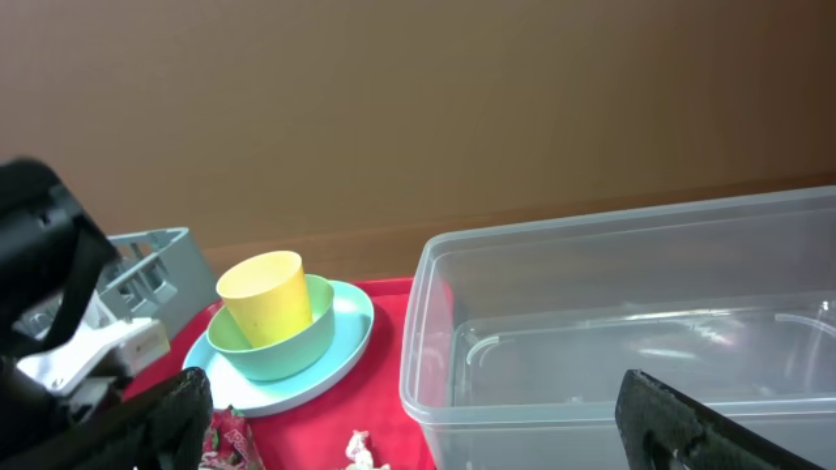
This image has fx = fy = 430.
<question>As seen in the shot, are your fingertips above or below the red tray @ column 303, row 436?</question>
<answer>Above.</answer>
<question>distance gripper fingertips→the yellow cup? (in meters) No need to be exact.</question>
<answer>0.29m.</answer>
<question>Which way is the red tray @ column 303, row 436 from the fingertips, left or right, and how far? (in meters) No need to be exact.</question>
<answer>Left 0.08m.</answer>
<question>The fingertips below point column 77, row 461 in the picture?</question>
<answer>No.</answer>
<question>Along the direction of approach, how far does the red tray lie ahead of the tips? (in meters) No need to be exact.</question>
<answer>0.15m.</answer>
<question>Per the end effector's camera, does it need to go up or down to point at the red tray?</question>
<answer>Down.</answer>
